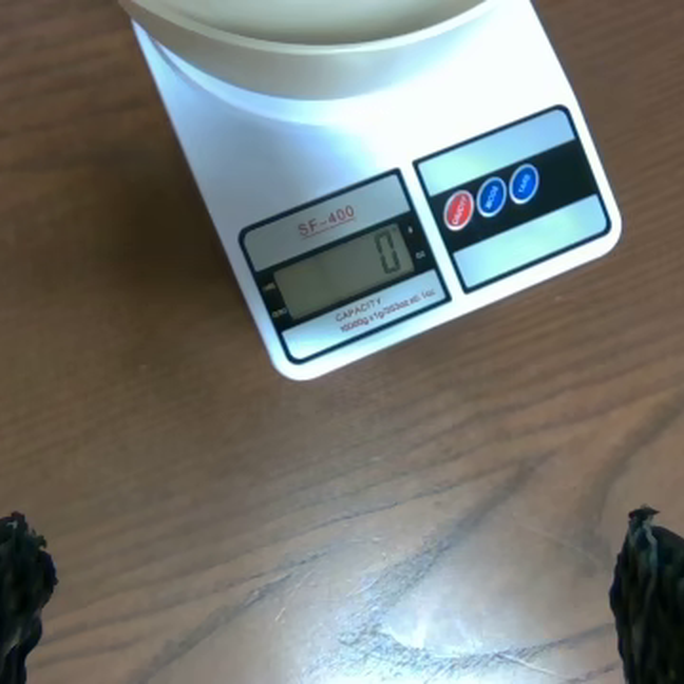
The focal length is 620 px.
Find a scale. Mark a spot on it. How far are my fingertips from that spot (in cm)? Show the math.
Where the fingertips would meet: at (328, 561), depth ≈ 9.5 cm
Scale: at (409, 198), depth ≈ 23.7 cm
Ahead = object depth - fingertip depth = 23.7 - 9.5 = 14.2 cm
Right of the fingertips ≈ 3.0 cm
Down from the fingertips ≈ -8.9 cm
Straight-line distance = √(ahead² + right² + down²) = √(14.2² + 3.0² + (-8.9)²) = 17.0 cm
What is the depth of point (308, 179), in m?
0.234
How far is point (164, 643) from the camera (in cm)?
23.5
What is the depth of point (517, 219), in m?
0.241
